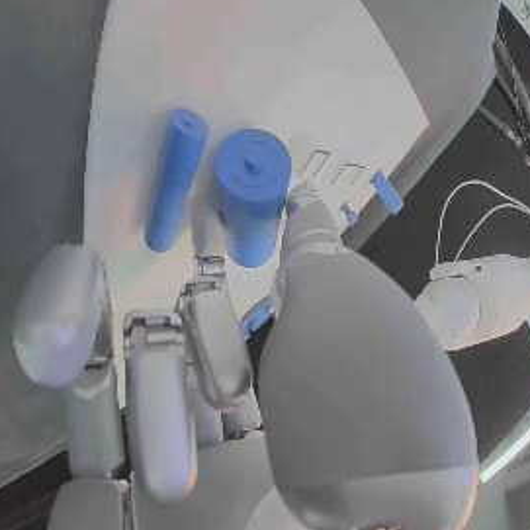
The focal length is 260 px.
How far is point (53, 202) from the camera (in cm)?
7.4
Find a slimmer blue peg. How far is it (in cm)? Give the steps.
Position in the image: (173, 178)
Edge pixels: (154, 251), (192, 112)
Apparent span = sqrt((192 - 154)**2 + (251 - 112)**2) = 144 px
True span ~ 4.9 cm
Distance from the camera = focal length * true span / apparent span = 260 * 4.9 / 144 = 8.8 cm
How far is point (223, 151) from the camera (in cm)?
10.5
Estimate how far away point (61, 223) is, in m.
0.082
